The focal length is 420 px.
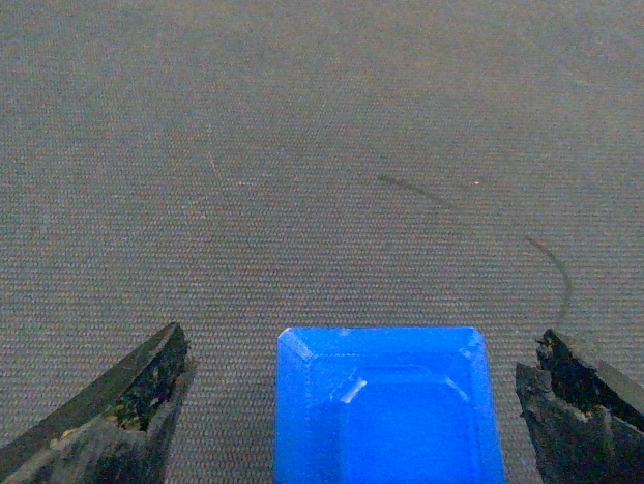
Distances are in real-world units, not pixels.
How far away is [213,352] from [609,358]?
0.477 ft

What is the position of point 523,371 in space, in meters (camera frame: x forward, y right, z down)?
(0.095, 0.047, 0.030)

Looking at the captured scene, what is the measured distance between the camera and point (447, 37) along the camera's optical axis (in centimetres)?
23.0

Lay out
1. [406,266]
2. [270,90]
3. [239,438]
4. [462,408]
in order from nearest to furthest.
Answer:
1. [462,408]
2. [239,438]
3. [406,266]
4. [270,90]

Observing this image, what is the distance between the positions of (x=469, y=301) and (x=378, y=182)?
6.2cm

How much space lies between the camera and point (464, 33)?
232mm

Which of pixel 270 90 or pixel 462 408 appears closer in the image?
pixel 462 408

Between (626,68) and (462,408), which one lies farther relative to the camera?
(626,68)

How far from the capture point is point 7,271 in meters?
0.155

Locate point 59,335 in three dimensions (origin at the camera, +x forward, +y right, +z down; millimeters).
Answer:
(146, -91, 32)

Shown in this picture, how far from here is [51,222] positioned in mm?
165

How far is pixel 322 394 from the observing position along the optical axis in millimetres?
76

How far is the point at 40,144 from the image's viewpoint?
0.181m

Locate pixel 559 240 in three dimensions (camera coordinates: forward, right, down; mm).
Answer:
(172, 99, 0)

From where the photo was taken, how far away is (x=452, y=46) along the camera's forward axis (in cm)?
22.7

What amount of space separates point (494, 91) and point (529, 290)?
0.108 meters

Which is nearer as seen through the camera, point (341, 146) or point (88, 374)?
point (88, 374)

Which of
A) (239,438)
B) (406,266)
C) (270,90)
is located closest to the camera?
(239,438)

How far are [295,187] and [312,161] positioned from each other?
0.052 feet

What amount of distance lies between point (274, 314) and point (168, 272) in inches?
1.73

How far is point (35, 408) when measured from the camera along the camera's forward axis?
0.137 m

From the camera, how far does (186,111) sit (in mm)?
194

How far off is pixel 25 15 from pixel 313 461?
0.256 m
